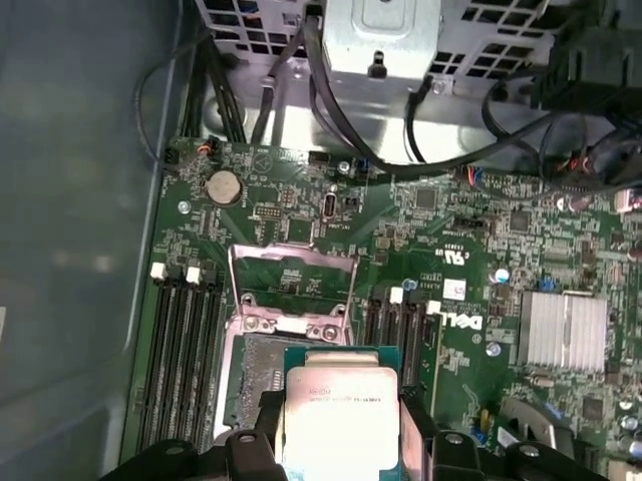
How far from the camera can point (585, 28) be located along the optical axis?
0.17 metres

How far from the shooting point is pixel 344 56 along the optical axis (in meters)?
0.17

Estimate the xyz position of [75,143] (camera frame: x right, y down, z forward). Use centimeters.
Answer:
(-10.1, -4.2, 16.4)

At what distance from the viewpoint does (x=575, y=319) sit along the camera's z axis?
0.746ft

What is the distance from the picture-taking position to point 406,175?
0.24 meters

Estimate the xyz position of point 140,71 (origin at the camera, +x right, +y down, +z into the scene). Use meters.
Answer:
(-0.095, -0.092, 0.210)

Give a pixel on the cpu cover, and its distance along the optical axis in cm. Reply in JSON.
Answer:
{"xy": [293, 323], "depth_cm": 22.9}

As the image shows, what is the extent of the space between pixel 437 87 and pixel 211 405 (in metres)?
0.24

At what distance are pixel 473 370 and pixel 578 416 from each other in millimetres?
66

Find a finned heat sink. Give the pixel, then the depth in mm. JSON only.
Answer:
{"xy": [562, 332], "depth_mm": 225}

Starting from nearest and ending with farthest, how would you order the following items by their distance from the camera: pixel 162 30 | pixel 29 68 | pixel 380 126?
pixel 29 68, pixel 162 30, pixel 380 126

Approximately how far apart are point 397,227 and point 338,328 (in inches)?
2.75

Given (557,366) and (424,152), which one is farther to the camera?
(424,152)

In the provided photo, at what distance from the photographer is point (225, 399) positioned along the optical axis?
0.762 feet

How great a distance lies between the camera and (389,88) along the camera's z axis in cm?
17.4

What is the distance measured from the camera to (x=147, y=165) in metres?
0.23

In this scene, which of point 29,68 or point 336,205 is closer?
point 29,68

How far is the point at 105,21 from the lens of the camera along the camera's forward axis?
176 millimetres

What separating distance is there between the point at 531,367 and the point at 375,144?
166mm
